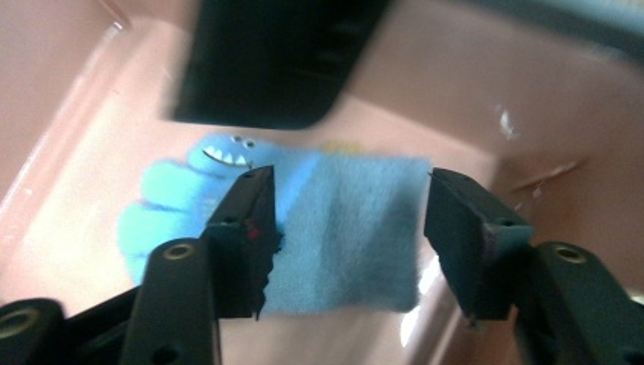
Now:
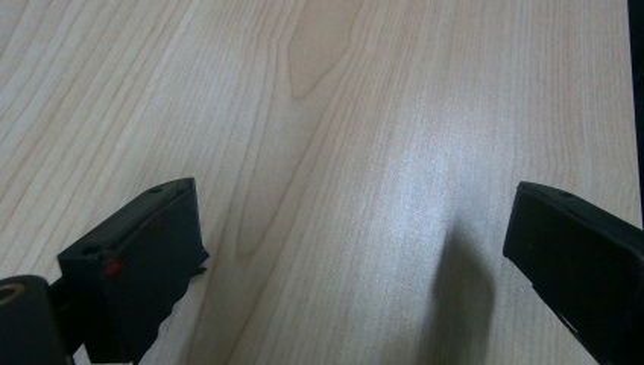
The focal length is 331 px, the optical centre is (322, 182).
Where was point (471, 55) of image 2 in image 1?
out of view
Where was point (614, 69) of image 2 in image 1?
out of view
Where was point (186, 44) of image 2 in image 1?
out of view
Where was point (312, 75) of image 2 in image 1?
out of view
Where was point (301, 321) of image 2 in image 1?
out of view
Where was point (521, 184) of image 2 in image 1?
on the gripper
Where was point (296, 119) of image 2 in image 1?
out of view
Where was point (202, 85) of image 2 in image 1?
out of view
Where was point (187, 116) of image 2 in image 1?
out of view
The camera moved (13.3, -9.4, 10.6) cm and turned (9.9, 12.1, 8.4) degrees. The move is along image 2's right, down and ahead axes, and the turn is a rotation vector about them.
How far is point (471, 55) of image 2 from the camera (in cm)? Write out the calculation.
In image 1: out of view, so can't triangulate
Depth by eye ≈ 13.3 cm
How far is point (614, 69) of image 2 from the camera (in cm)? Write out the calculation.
In image 1: out of view, so can't triangulate
Depth by eye ≈ 13.5 cm
